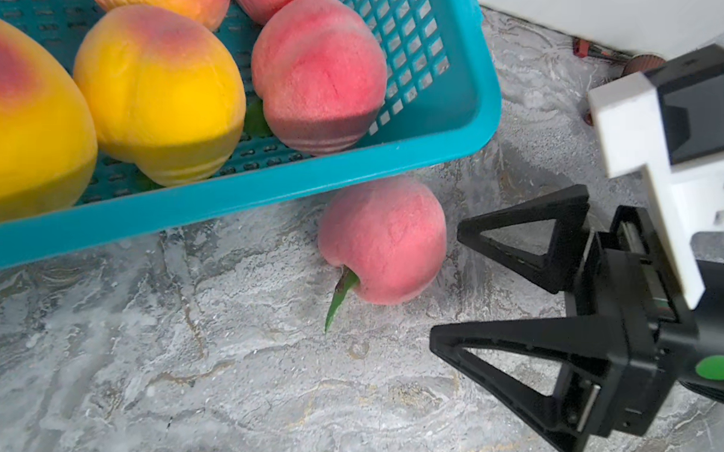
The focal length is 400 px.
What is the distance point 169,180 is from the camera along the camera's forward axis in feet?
0.685

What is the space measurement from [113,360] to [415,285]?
0.562 ft

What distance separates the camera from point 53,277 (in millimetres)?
216

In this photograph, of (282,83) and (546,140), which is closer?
(282,83)

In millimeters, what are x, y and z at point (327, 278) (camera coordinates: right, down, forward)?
(-23, 33, 267)

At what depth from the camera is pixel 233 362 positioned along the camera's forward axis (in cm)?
23.6

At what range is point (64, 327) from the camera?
213mm

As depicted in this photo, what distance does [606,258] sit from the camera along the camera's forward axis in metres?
0.199

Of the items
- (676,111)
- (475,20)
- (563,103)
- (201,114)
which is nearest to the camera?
(676,111)

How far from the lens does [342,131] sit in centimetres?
23.7

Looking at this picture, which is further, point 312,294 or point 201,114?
point 312,294

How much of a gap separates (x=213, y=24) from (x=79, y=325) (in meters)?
0.175

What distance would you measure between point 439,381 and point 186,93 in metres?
0.225

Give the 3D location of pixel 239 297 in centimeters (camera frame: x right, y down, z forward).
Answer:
(-7.6, 4.2, 24.6)

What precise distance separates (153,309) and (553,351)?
21.4 centimetres

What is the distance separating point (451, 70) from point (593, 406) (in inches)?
6.66

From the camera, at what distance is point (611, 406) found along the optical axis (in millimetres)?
171

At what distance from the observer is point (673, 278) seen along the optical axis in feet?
0.592

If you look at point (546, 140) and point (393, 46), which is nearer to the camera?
point (393, 46)

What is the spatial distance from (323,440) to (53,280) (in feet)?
0.573

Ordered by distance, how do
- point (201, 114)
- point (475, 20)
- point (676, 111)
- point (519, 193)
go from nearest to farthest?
point (676, 111), point (201, 114), point (475, 20), point (519, 193)

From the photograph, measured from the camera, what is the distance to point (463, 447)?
27.1cm

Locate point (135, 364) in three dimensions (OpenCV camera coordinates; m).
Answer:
(-0.127, 0.073, 0.219)
